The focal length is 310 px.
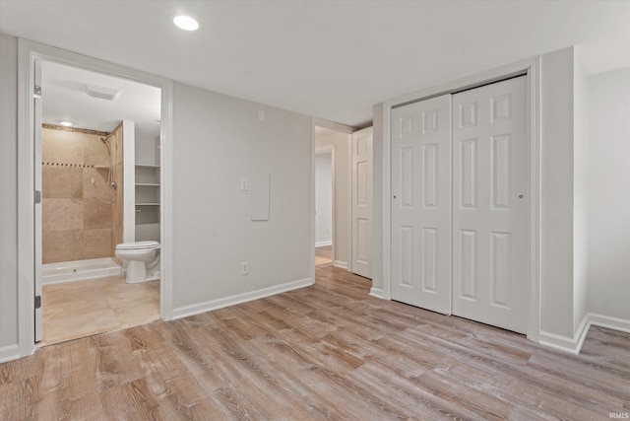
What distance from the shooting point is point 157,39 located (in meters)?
2.19

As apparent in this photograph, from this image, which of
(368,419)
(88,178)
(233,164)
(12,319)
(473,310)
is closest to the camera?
(368,419)

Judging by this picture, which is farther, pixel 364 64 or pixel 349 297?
pixel 349 297

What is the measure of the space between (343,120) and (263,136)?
134 centimetres

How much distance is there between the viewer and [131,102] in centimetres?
376

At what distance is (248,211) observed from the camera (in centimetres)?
351

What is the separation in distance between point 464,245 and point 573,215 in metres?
0.86

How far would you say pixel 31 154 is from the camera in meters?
2.24

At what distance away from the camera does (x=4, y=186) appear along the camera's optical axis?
214 centimetres

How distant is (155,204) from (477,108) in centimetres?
493

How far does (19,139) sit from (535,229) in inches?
154

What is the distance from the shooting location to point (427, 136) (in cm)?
317

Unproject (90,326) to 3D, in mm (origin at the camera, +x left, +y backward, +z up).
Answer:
(2006, -2742, -1036)

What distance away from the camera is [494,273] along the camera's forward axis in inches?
107

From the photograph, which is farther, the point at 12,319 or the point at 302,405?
the point at 12,319

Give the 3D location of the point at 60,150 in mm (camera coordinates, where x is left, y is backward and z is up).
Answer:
(3976, -4805, 938)

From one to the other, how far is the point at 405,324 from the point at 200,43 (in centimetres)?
286

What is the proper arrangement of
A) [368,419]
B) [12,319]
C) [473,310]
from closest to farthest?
[368,419] → [12,319] → [473,310]

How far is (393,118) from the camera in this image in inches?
137

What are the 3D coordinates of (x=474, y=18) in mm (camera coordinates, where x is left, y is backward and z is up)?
(-1001, -1924, 1201)

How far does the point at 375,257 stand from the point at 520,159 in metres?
1.81

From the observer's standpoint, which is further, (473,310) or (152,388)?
(473,310)

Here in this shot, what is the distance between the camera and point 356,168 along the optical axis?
469 cm
